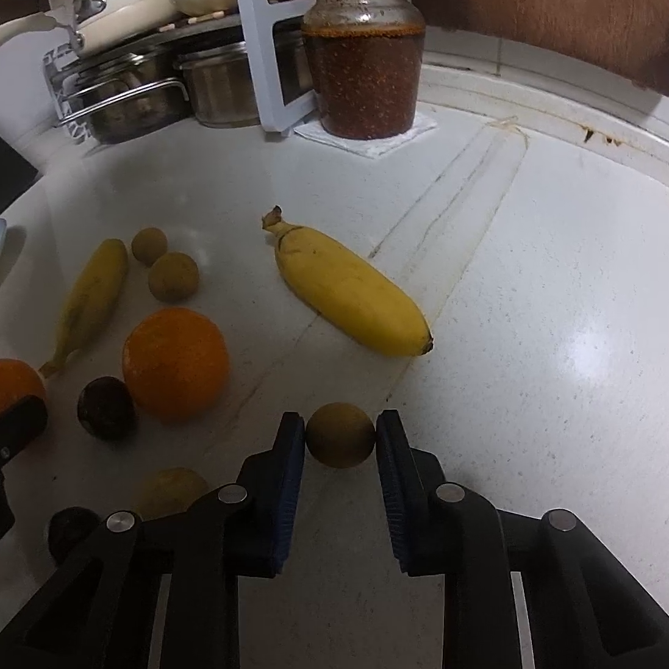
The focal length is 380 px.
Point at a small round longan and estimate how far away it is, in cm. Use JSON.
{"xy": [340, 435], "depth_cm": 11.7}
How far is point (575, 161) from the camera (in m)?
0.27
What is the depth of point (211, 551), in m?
0.06
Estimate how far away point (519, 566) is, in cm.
6.0
